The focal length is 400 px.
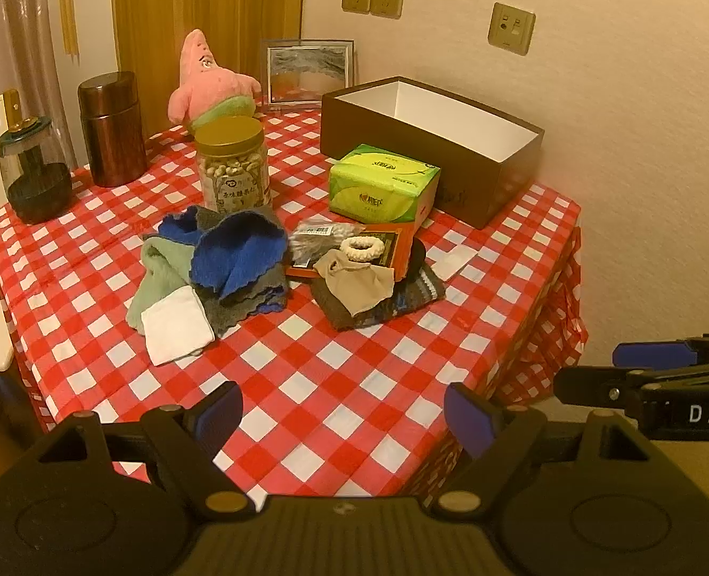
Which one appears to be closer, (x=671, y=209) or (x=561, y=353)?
(x=671, y=209)

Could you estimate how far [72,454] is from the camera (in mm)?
72

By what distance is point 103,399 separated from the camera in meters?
0.326

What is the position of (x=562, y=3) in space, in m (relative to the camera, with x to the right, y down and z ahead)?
(0.377, -0.508, 0.501)

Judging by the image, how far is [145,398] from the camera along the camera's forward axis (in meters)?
0.336

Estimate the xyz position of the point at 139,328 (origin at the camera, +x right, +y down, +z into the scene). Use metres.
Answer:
(-0.234, 0.044, 0.388)

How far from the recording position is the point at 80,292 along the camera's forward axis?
420 mm

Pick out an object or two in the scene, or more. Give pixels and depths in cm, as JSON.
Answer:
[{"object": "white cloth", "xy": [174, 327], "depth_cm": 38.6}, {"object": "pink plush toy", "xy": [209, 81], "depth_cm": 66.5}, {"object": "table", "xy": [332, 380], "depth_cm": 38.0}, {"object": "green tissue pack", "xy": [383, 183], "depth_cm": 50.5}, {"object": "open brown box", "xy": [434, 140], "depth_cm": 54.9}, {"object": "nut jar", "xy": [232, 167], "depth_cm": 47.2}]

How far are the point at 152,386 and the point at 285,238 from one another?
220mm

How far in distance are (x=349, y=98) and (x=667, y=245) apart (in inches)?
27.08

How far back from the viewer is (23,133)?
420 mm

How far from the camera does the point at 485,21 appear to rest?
0.619 metres

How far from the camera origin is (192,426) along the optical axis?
0.096 meters

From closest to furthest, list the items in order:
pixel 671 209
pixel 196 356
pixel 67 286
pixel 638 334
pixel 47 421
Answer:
pixel 196 356 → pixel 67 286 → pixel 671 209 → pixel 638 334 → pixel 47 421

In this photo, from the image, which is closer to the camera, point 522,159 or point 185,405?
point 185,405

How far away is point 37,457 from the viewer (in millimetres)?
60

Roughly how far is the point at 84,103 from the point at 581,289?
1039 mm

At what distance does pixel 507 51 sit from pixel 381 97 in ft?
0.932
